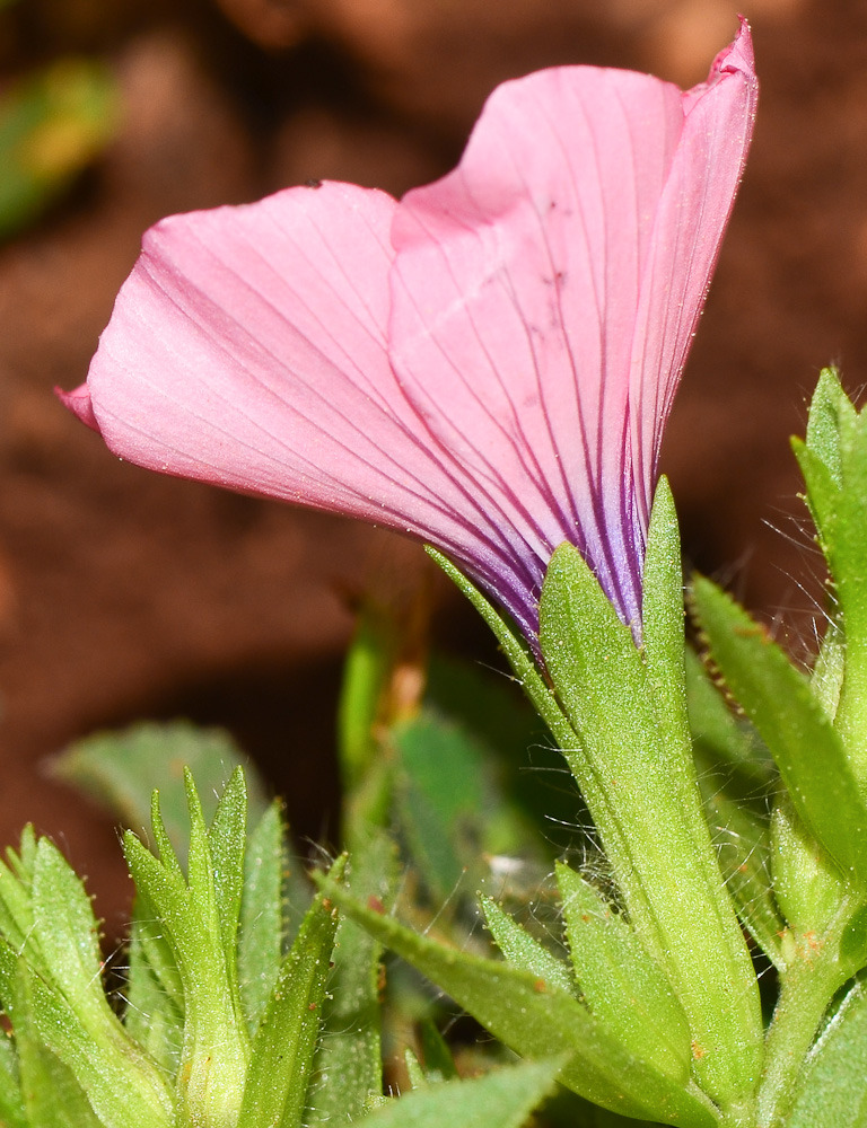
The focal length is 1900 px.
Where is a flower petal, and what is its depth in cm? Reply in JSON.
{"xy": [566, 293], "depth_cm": 5.0}
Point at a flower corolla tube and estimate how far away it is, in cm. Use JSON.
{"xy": [450, 327], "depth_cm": 5.0}
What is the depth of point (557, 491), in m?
0.055
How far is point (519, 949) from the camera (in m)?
0.055
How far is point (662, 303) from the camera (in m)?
0.052
